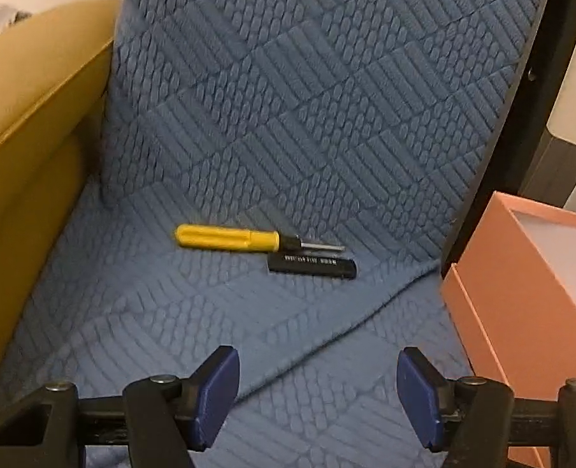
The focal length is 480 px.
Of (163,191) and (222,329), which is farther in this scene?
(163,191)

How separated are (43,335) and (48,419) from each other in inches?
9.49

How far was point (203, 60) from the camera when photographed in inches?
14.74

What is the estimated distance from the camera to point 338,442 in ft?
0.945

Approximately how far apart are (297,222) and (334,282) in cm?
6.6

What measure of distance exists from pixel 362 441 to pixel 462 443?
23.9 cm

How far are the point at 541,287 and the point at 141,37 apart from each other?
14.55 inches

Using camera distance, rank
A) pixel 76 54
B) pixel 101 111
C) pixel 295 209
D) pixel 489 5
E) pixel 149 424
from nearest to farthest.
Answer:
pixel 149 424, pixel 76 54, pixel 489 5, pixel 101 111, pixel 295 209

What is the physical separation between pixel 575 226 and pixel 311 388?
1.027 ft

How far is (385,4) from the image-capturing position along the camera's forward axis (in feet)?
1.183

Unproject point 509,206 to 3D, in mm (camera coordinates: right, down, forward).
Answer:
(198, -26, 397)

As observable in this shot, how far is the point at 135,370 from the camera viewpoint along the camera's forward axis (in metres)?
0.296

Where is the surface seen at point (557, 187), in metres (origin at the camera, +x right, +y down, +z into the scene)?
(0.592, -0.108, 0.934)

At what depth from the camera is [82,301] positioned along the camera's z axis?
12.93 inches

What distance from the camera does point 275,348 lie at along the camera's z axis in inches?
13.54

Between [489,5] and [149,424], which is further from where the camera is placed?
[489,5]

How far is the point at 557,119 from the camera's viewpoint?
38.5cm

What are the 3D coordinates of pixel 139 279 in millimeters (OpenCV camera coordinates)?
(-117, 35, 364)

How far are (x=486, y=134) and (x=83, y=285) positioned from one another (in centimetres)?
37.0

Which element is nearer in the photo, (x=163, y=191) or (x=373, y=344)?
(x=373, y=344)

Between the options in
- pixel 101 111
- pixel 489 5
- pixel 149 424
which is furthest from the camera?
pixel 101 111

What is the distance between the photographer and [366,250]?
466mm

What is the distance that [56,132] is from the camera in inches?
11.93
